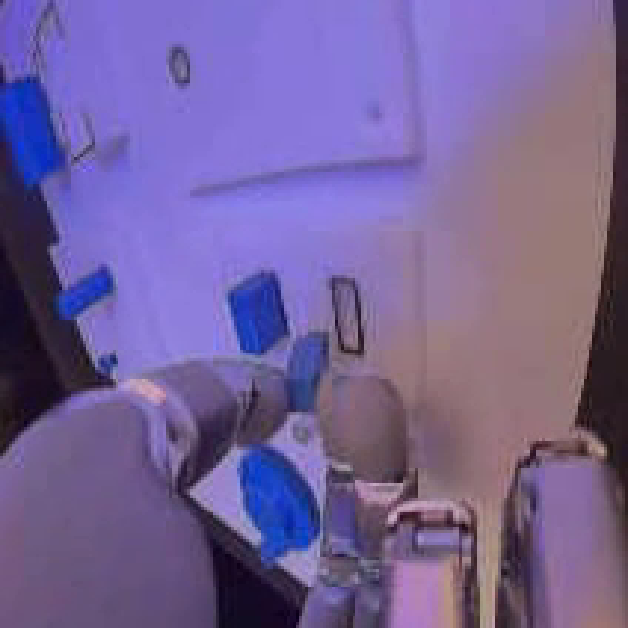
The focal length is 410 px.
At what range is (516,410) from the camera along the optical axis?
0.123 metres

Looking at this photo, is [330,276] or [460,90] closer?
[460,90]

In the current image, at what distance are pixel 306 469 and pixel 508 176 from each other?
158 mm

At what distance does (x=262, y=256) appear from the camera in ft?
0.549

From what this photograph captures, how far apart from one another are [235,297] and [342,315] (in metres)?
0.041

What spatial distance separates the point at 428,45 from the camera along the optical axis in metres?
0.107

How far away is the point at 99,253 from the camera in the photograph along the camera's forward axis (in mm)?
267

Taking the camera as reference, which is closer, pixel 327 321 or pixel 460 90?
pixel 460 90

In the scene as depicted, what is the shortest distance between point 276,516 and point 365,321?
4.91 inches

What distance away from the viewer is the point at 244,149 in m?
0.149

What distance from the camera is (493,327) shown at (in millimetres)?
121

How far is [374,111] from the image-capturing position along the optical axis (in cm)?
11.7

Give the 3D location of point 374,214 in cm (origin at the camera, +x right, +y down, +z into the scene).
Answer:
(2.0, -2.6, 13.3)

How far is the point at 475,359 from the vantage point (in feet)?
0.420

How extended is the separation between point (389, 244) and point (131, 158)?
14.8 centimetres

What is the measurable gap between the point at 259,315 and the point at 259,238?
2.7 cm

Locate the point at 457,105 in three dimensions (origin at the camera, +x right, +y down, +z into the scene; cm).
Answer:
(4.0, -4.8, 10.8)

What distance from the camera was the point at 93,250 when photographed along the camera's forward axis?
0.271 m

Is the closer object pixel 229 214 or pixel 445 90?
pixel 445 90

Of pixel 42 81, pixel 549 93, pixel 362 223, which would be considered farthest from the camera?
pixel 42 81

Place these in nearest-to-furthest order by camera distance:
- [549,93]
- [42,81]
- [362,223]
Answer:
1. [549,93]
2. [362,223]
3. [42,81]

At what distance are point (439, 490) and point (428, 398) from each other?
3.5 centimetres

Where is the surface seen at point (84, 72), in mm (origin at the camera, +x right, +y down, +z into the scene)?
(-111, -108, 180)
